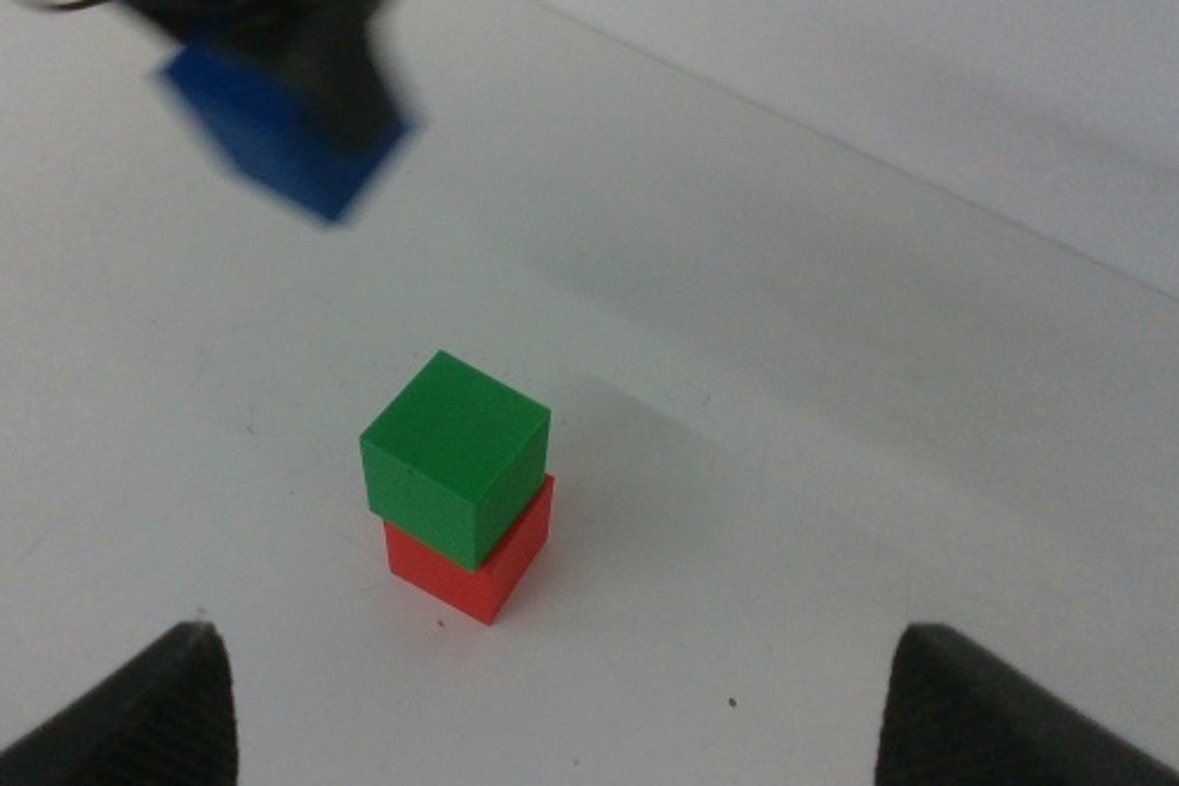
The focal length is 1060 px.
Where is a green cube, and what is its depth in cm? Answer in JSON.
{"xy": [455, 443], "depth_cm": 37.4}
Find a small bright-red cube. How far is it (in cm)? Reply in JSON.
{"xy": [469, 589], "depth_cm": 42.9}
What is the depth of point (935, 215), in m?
0.592
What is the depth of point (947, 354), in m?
0.542
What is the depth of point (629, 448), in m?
0.501
